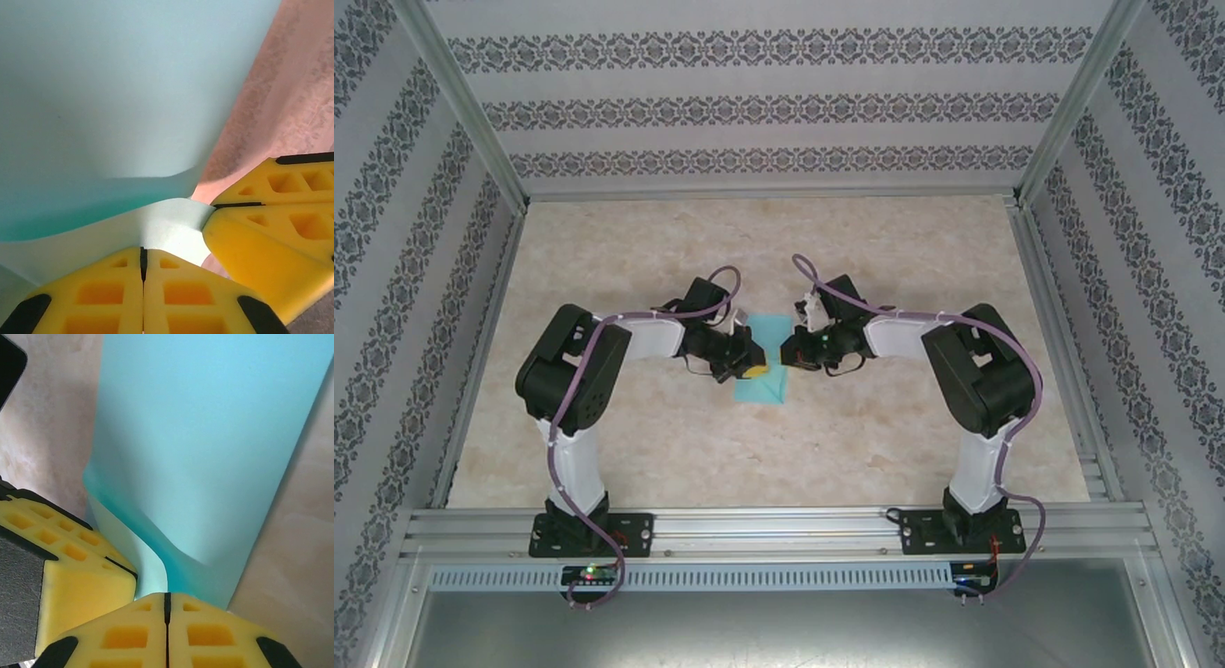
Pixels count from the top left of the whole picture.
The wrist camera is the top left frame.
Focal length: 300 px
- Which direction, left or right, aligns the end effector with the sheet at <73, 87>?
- Relative to my fingers, the sheet at <73, 87> is on my left.
